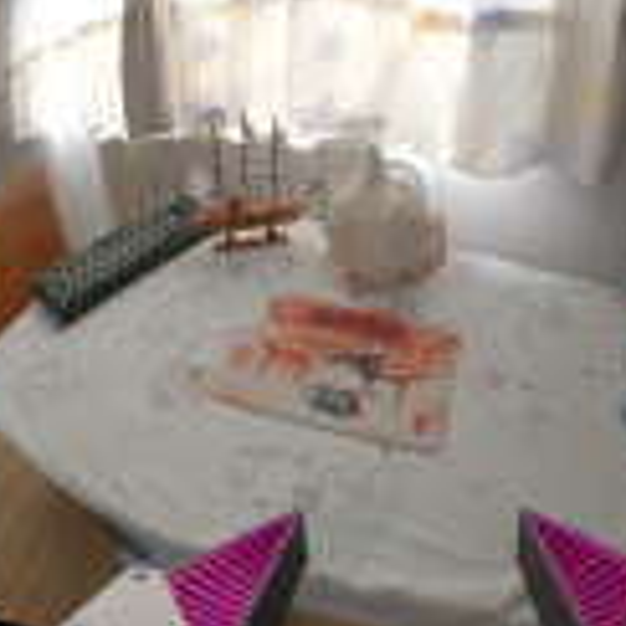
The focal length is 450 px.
**Question:** What's the camera's distance to the model ship?
**Answer:** 0.665 m

**Question:** Point to the colourful printed mat.
**Answer:** (330, 382)

**Question:** Point to a white cloth, then give the depth in m.
**Answer:** (151, 418), 0.466 m

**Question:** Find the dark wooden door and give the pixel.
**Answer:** Not in this picture

**Question:** i need the depth for point (320, 536)
**Answer:** 0.356 m

